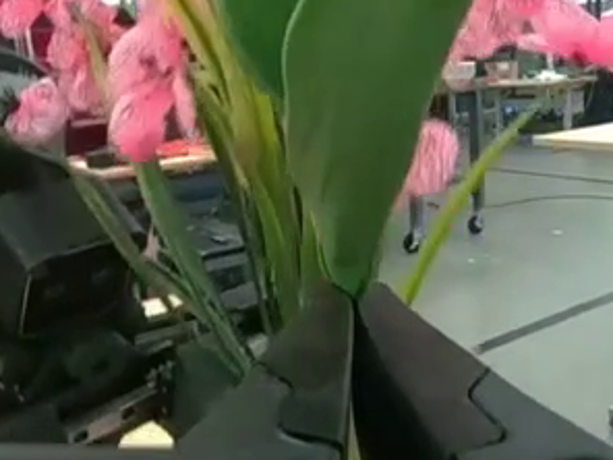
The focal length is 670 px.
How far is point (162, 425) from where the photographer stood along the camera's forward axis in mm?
275

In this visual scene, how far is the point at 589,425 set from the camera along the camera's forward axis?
6.675 feet

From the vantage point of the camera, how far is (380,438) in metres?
0.084

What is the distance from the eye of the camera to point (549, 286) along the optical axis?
3.143 metres

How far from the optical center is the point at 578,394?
2.223 m

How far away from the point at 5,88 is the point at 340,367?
24.9cm

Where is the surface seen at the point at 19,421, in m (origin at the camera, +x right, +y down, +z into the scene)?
(-0.095, 0.063, 0.221)

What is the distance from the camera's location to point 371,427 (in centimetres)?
8.8

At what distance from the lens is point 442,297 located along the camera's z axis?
3151 mm

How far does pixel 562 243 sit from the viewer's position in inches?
149.01

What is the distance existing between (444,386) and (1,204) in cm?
19.7

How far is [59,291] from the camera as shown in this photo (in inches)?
9.02

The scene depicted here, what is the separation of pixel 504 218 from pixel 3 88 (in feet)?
14.224

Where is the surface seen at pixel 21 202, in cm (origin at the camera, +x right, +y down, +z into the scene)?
(-9.9, -1.0, 22.8)

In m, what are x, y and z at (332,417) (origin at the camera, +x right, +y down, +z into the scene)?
(0.002, 0.017, 0.064)

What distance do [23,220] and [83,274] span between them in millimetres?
27
